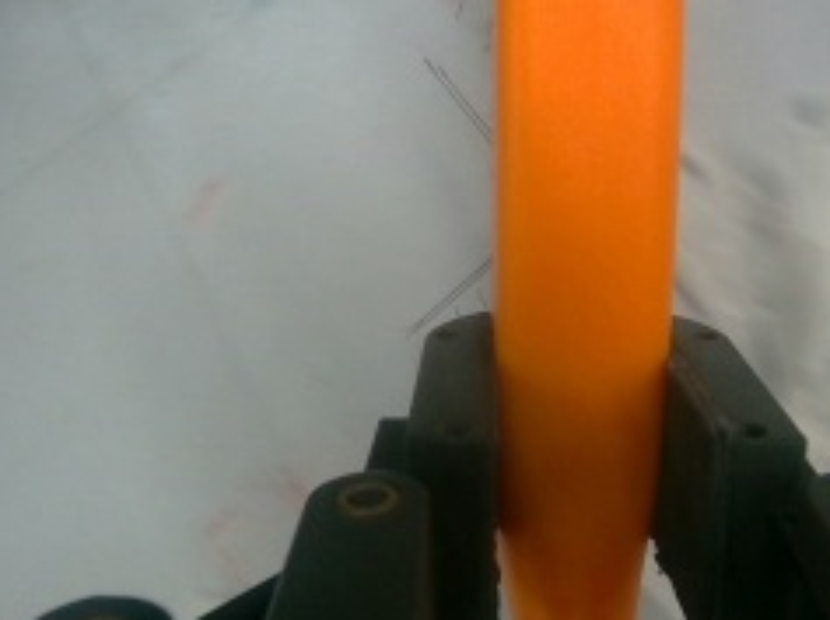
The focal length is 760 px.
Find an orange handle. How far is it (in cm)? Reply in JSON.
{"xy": [586, 180], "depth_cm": 8.7}
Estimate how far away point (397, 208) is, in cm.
18.1
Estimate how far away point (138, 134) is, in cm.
20.2
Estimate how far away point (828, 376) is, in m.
0.15
